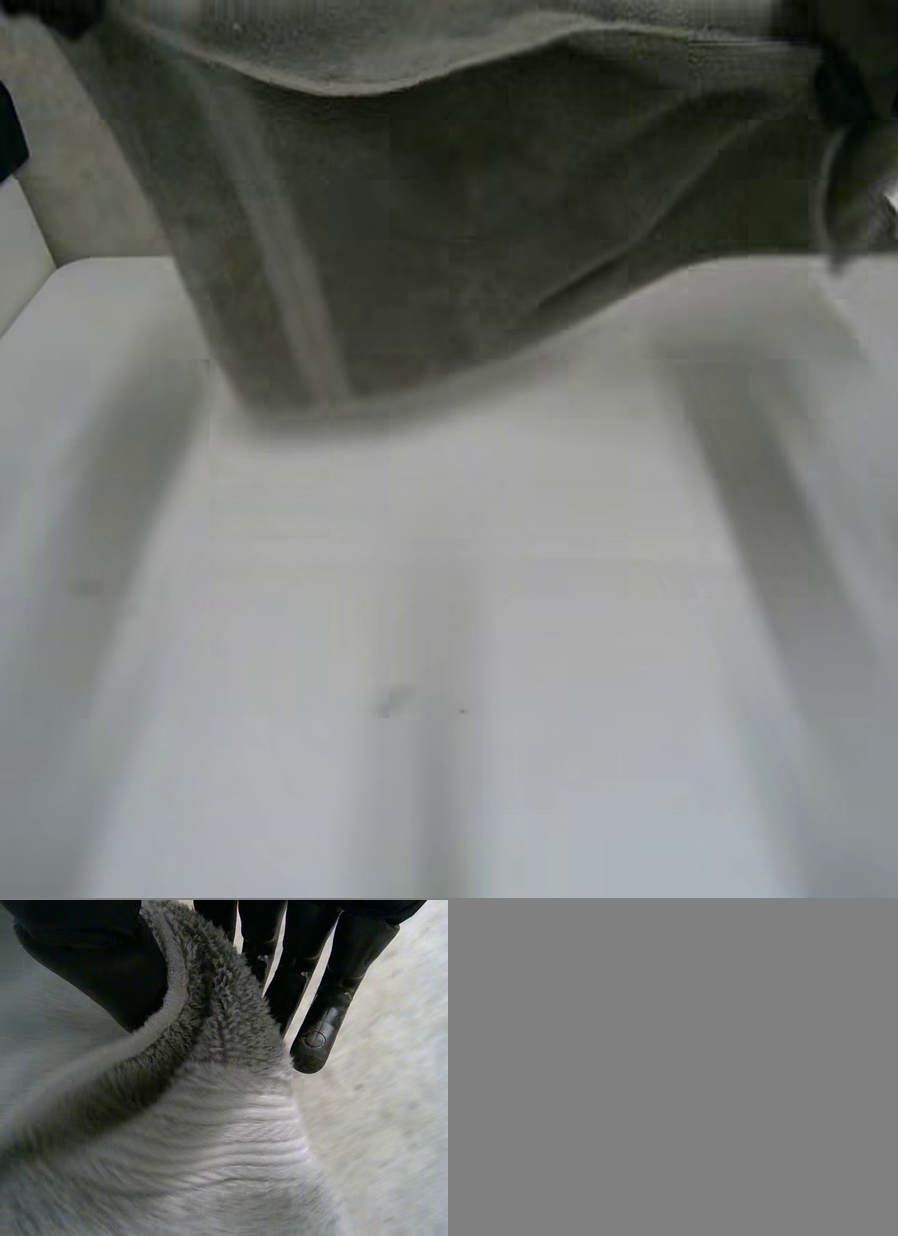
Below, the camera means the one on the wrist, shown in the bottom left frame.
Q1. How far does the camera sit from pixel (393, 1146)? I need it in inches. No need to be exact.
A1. Depth: 11 in.

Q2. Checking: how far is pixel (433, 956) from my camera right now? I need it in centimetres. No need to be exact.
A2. 29 cm.

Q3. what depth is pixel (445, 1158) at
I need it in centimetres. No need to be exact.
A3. It's about 27 cm away.

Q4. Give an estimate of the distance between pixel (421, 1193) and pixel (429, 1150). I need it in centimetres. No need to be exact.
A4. The distance is about 4 cm.

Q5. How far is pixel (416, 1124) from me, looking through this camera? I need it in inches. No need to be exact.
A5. Looks like 11 in.

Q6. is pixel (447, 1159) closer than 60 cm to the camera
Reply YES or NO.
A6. YES

